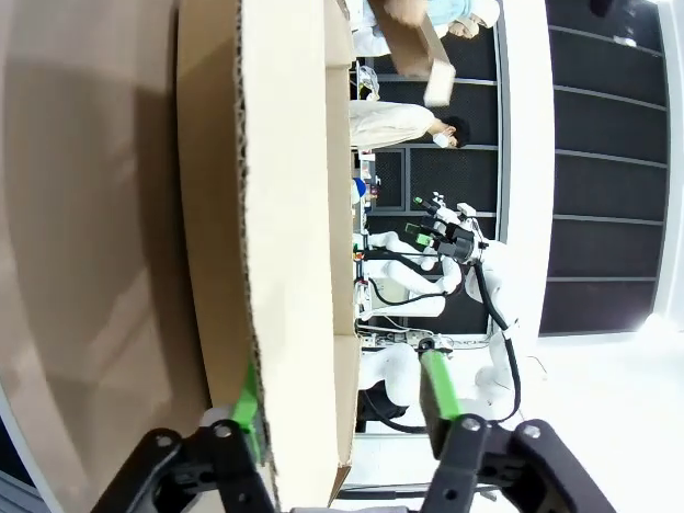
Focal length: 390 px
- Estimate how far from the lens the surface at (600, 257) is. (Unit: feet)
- 16.2 feet.
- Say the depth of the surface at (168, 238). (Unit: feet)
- 0.8 feet.
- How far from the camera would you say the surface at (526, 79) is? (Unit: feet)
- 14.0 feet.
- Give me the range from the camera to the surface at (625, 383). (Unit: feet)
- 13.5 feet.
